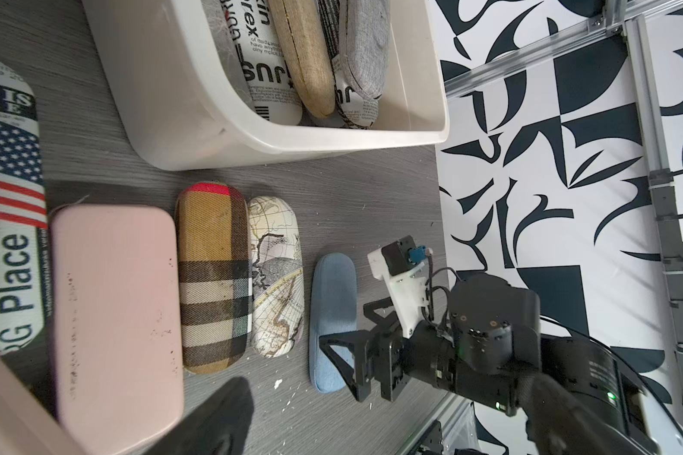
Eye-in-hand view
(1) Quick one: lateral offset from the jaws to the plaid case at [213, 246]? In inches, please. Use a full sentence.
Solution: In the left-right direction, the plaid case at [213, 246] is displaced from the claw by 5.7 in to the left.
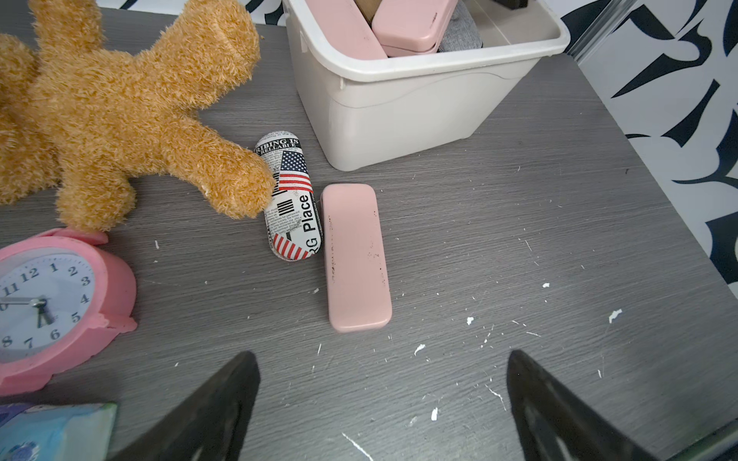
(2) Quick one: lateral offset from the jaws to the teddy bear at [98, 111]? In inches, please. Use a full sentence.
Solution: In the left-right direction, the teddy bear at [98, 111] is displaced from the claw by 10.1 in to the left.
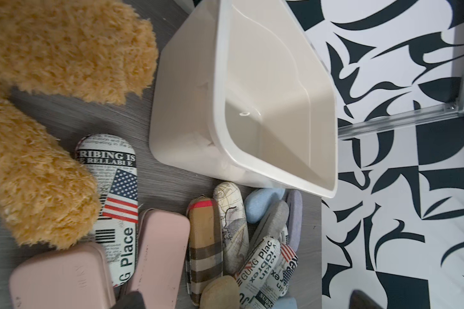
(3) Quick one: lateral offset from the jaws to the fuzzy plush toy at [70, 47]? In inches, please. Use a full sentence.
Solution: In the left-right direction, the fuzzy plush toy at [70, 47] is displaced from the claw by 4.5 in to the left.
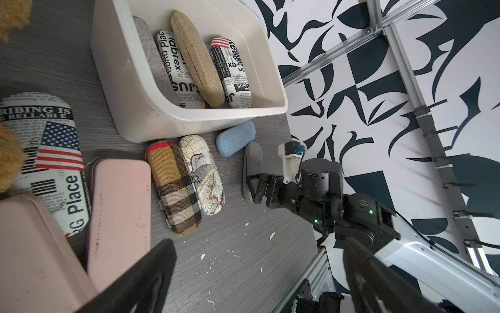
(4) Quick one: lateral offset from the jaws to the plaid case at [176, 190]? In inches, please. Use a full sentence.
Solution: In the left-right direction, the plaid case at [176, 190] is displaced from the claw by 5.2 in to the left.
